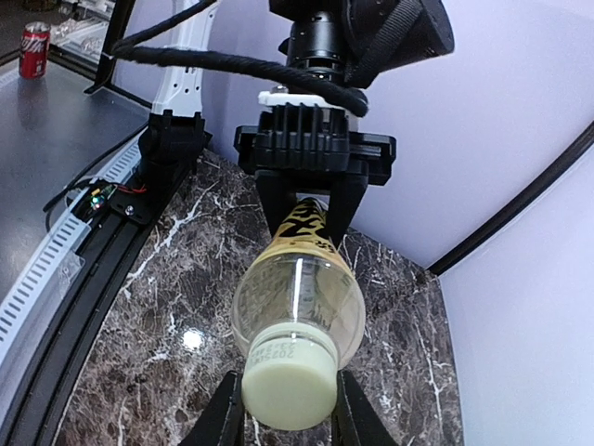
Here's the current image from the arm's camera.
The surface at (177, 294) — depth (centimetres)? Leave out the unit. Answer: 42
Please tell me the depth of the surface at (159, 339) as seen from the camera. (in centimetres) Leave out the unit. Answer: 36
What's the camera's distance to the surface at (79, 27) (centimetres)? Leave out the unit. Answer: 65
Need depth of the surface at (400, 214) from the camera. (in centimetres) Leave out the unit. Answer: 76
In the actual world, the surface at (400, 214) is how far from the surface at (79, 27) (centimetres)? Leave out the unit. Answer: 104
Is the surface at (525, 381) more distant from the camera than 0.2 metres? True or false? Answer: True.
